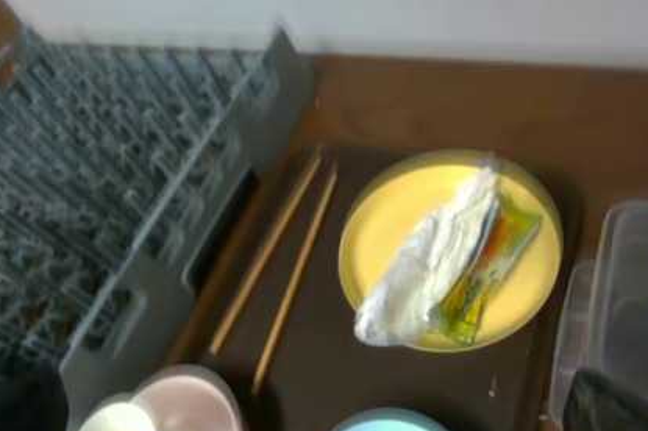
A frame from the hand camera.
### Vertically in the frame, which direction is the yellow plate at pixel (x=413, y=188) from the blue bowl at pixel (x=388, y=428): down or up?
up

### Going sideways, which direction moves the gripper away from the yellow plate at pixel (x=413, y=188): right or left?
left

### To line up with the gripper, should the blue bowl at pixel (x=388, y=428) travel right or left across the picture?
left

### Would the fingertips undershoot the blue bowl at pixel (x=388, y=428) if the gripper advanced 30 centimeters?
no

